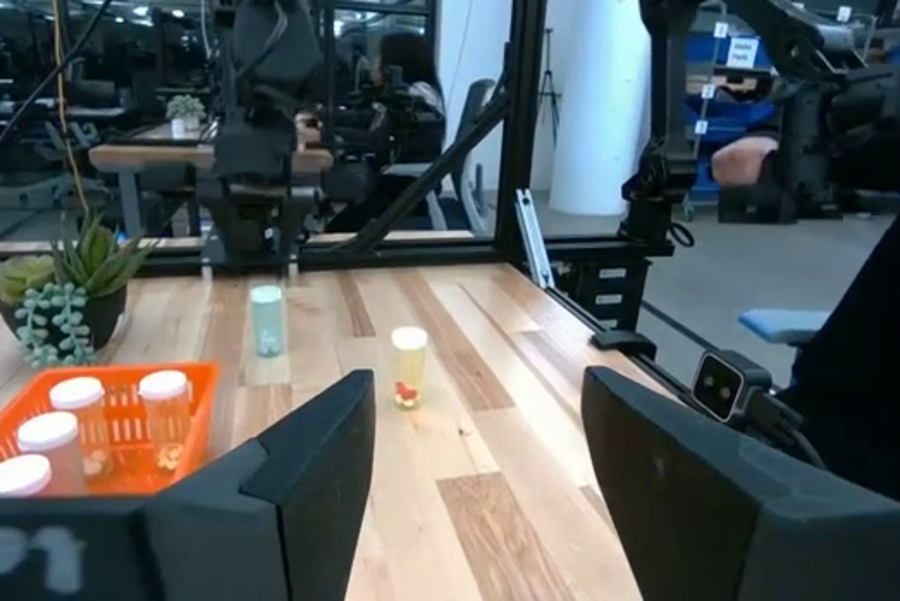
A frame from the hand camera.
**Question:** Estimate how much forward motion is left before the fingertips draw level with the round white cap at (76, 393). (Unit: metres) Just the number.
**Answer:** 0.191

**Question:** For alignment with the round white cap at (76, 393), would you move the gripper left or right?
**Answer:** left

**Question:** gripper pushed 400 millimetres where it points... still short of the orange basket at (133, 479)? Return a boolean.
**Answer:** false

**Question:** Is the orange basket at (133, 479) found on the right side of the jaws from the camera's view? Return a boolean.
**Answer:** false

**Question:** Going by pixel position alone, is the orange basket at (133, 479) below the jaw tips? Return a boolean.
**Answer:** true

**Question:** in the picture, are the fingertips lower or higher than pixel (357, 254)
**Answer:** lower

